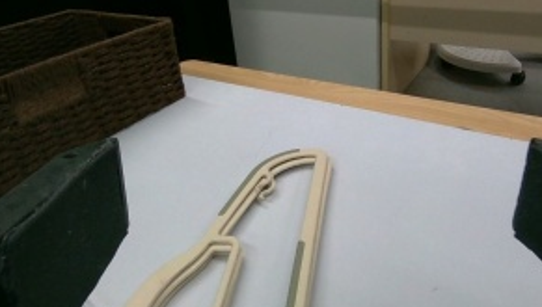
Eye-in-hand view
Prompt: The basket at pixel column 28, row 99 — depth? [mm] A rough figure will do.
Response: 439

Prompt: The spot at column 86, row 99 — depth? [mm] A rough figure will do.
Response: 490

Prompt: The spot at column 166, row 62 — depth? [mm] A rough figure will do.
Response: 565

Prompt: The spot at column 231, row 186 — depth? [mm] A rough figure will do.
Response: 414

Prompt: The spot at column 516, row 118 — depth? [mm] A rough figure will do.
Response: 478

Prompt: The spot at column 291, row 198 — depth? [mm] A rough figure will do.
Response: 387

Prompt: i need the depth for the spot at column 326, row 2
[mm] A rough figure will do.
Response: 1551

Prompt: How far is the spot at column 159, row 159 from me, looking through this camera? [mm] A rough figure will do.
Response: 474

